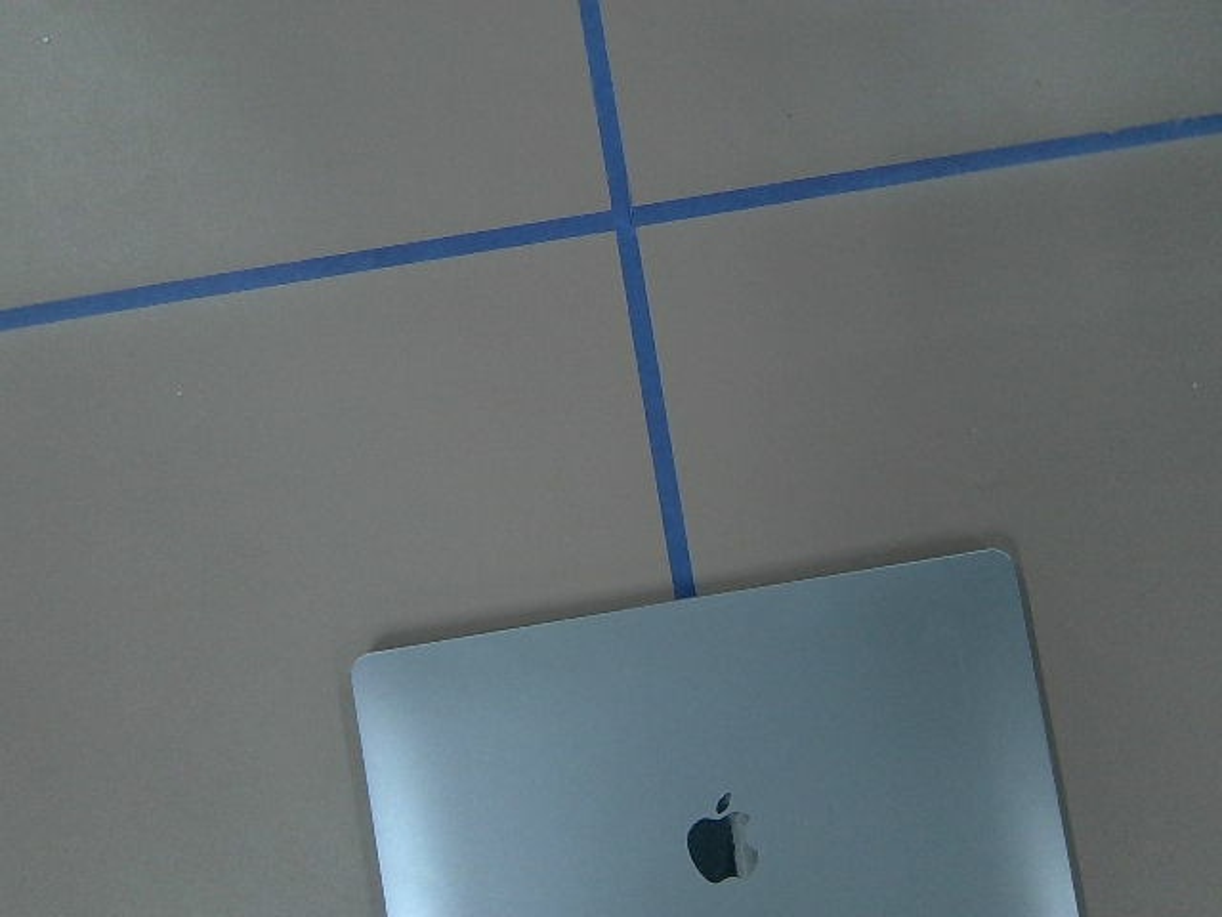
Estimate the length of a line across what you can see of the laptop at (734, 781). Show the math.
Real size ~ 30.9 cm
Opposite edges: (377, 840), (1046, 730)
Size in the image = sqrt((1046 - 377)**2 + (840 - 730)**2) = 678 px
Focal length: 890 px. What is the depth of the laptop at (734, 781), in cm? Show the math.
Depth = focal length * real size / size in the image = 890 * 30.9 / 678 = 40.6 cm
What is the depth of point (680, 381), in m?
0.422
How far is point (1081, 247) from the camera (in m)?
0.421
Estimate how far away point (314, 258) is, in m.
0.427
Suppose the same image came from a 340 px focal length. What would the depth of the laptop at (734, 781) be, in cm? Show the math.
Depth = focal length * real size / size in the image = 340 * 30.9 / 678 = 15.5 cm
